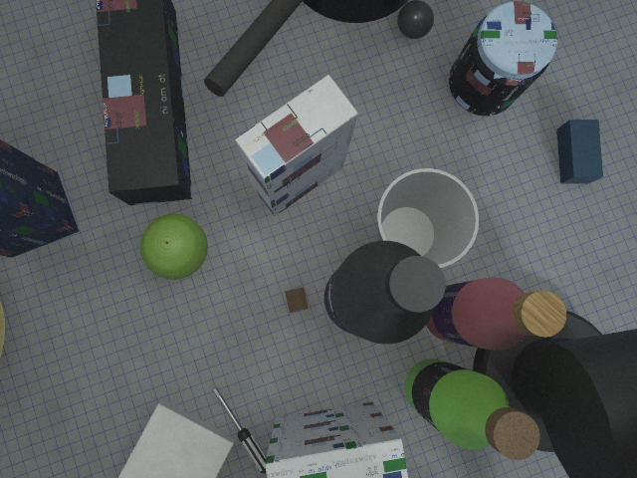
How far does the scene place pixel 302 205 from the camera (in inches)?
23.99

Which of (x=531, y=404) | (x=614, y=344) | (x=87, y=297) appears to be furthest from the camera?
(x=87, y=297)

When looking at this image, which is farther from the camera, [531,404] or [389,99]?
[389,99]

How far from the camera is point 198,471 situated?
1.795ft

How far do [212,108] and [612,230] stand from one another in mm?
459

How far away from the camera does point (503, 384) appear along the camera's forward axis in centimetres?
55.7

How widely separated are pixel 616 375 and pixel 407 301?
6.59 inches

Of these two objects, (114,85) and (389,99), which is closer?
(114,85)

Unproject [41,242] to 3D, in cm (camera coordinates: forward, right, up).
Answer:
(58.1, -28.6, -0.4)

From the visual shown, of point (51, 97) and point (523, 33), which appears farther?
point (51, 97)

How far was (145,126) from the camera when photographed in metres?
0.546

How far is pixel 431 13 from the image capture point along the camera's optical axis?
23.88 inches

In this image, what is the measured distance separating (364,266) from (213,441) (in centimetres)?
27.9

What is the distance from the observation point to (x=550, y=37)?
1.722 ft

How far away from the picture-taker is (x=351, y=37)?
636mm

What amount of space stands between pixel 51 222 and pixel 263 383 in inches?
10.31

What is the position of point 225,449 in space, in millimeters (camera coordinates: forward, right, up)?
(551, -91, -206)

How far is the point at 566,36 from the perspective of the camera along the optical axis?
0.644m

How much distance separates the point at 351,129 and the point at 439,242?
0.171m

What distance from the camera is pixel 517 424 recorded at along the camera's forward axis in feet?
1.182

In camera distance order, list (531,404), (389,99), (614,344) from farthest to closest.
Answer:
(389,99), (531,404), (614,344)

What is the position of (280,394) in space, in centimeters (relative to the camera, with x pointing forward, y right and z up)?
(58.3, -4.0, -16.1)

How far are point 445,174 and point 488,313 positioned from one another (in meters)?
0.142
